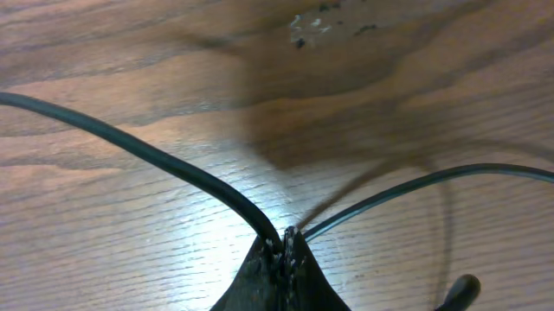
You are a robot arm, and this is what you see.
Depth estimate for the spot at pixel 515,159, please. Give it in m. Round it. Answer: about 0.13 m
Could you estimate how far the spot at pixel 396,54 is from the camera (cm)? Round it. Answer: about 12 cm
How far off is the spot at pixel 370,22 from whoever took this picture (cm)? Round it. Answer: about 12 cm
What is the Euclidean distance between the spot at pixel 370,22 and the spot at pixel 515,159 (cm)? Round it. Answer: about 9 cm
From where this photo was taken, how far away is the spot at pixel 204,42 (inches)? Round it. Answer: about 5 in
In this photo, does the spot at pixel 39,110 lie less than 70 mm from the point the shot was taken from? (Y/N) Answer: N
